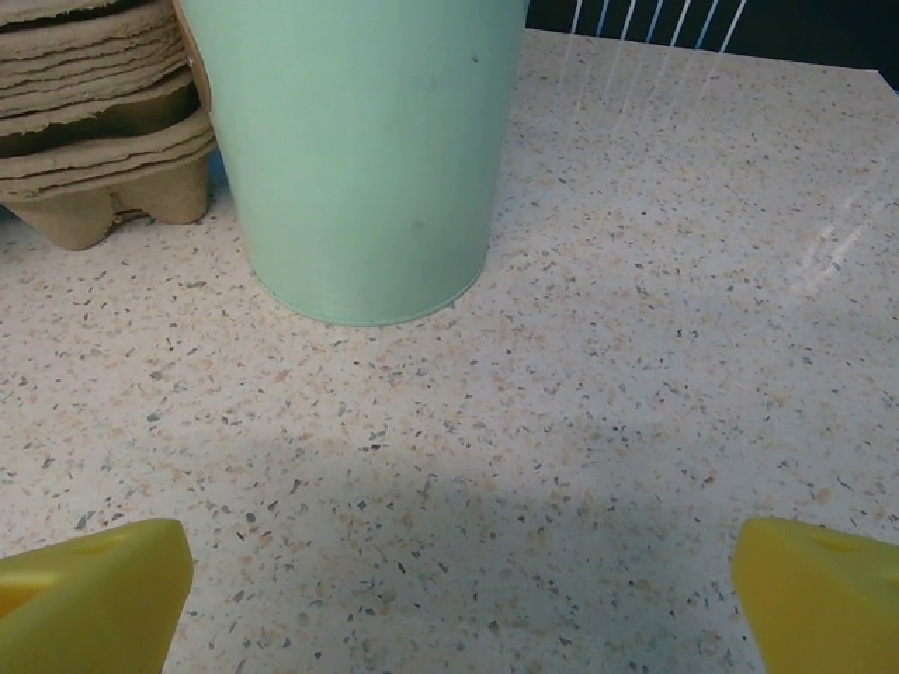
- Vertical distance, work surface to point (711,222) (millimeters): 0
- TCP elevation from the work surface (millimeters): 71
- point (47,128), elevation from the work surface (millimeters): 67
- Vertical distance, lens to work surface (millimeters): 165
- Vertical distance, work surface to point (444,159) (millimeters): 68
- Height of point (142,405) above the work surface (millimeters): 0
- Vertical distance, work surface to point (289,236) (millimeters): 39
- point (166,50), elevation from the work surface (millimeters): 81
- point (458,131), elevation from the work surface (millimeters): 76
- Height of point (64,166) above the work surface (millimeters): 55
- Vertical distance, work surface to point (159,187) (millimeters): 26
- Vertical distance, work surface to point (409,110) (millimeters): 87
